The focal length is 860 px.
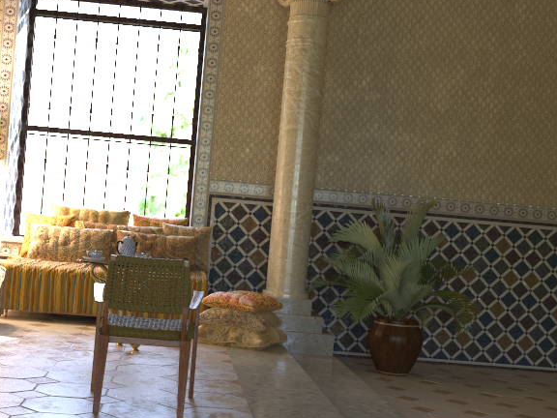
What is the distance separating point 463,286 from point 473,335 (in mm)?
768

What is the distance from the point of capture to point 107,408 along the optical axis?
6.53m

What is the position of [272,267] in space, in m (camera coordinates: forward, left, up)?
(12.24, 0.09, -0.84)

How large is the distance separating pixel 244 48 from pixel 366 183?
2.77 metres

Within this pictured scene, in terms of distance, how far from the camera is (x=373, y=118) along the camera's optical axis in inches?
522

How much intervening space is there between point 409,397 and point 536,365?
4.05 meters

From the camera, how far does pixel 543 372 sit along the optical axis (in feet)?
44.3

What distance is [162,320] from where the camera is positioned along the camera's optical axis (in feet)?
23.4

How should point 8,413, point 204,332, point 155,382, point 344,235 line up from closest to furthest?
point 8,413, point 155,382, point 204,332, point 344,235

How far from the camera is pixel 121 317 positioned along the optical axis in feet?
23.1

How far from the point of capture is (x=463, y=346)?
527 inches

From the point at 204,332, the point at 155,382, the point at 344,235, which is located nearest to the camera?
the point at 155,382

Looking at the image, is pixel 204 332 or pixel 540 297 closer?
pixel 204 332

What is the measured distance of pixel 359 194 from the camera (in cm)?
1321

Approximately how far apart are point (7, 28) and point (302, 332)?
20.5 ft

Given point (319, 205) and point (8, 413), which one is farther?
point (319, 205)

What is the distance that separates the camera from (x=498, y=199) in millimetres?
13472

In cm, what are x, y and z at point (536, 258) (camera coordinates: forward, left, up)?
(1353, -398, -78)

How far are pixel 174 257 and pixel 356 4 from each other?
15.7 feet

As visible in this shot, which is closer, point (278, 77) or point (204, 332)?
point (204, 332)

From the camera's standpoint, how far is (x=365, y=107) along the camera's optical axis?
521 inches

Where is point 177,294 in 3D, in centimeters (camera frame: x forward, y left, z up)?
(649, 77, -65)

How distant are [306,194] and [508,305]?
12.5ft
